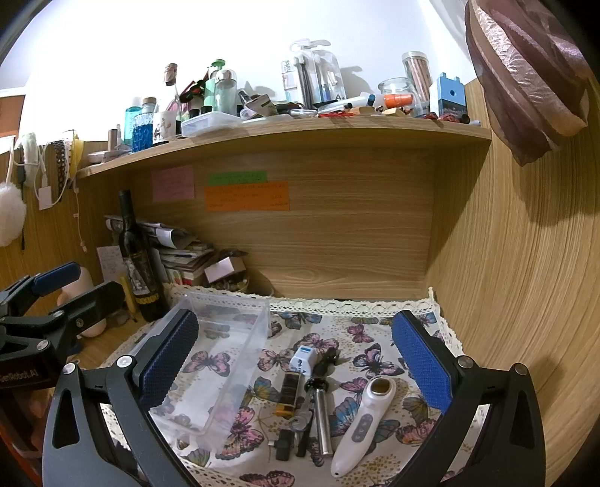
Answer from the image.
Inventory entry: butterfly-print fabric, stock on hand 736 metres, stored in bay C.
> Please compute the straight-line distance between point [335, 239] and the point seen at [303, 359]. In m, please. No need to be exact. Tell me briefly.
I get 0.28 m.
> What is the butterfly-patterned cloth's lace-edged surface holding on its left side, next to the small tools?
A clear plastic box
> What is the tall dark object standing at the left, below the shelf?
It is a dark glass bottle with a label.
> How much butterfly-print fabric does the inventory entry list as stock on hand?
The entry lists 736 metres of butterfly-print fabric on hand.
> Along the viewing direction, how far away is point [412, 256]? In m, please. No need to be exact. Tell me briefly.
Estimated at 0.48 m.
> Now determine: point [335, 239] or point [195, 424], which is farther from the camera? Tell me briefly.
Point [335, 239], by depth.
> What is the depth value of the point seen at [303, 359]? In m, please. No need to be exact. Tell me briefly.
0.30 m or so.
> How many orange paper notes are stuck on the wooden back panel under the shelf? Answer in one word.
One
